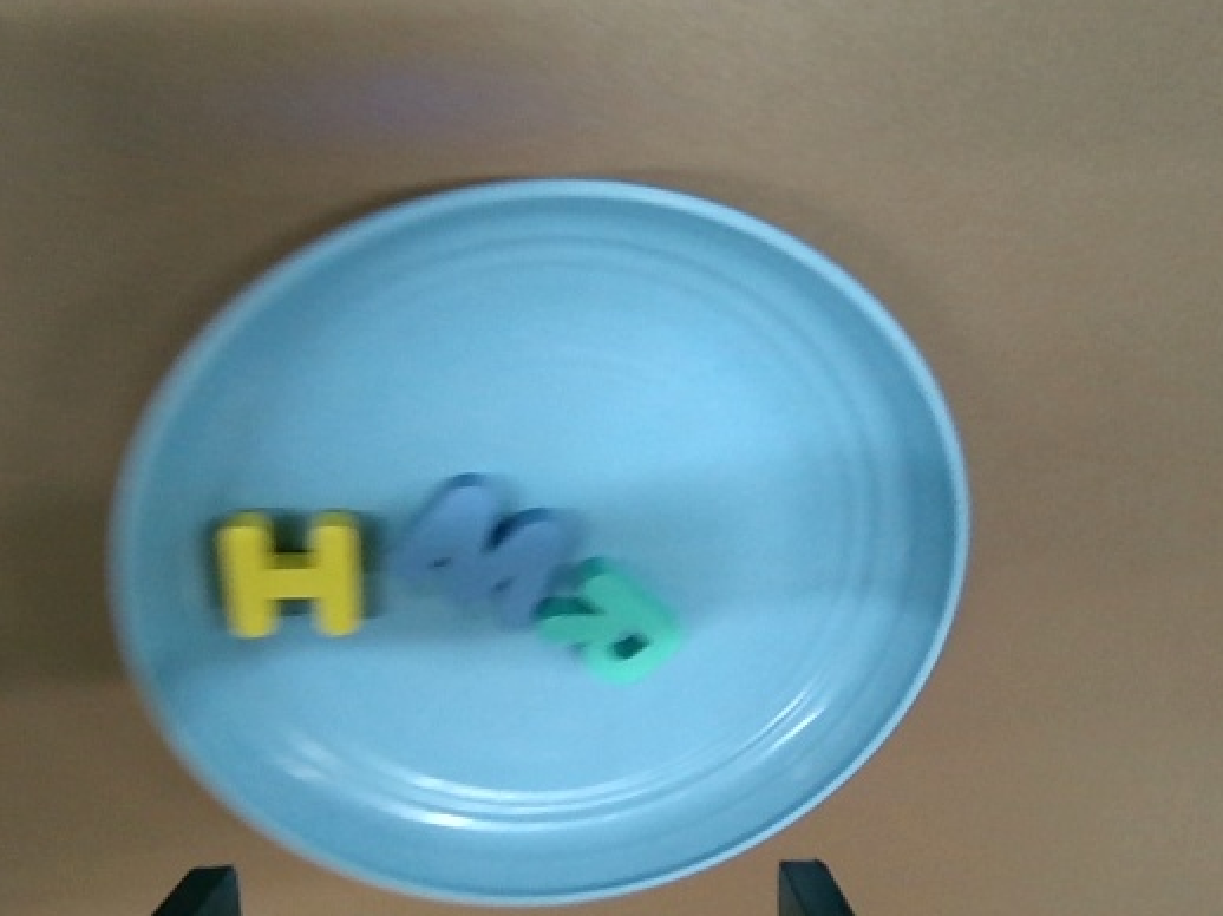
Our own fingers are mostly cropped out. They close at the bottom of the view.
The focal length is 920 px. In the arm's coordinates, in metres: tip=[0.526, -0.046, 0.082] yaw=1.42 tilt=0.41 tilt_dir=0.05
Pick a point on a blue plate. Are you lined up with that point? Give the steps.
Blue plate: pixel (638, 355)
Spot straight below the gripper: (498, 624)
Gap right in the image ≈ 0.035 m
Gap up in the image ≈ 0.068 m
Image right, in the arm's axes = (cos(yaw), sin(yaw)) = (cos(1.42), sin(1.42)) = (0.150, 0.989)
Image up, in the arm's axes = (-sin(yaw), cos(yaw)) = (-0.989, 0.150)
Move = gap right * image right + gap up * image up = 0.035 * (0.150, 0.989) + 0.068 * (-0.989, 0.150) = (-0.062, 0.045) m
Target = tip + move = (0.526, -0.046) + (-0.062, 0.045) = (0.464, -0.001) m
Length of the move = sqrt((-0.062)^2 + 0.045^2) = 0.077 m
Lined up (within 0.02 m)? 0.077 >= 0.02, so no
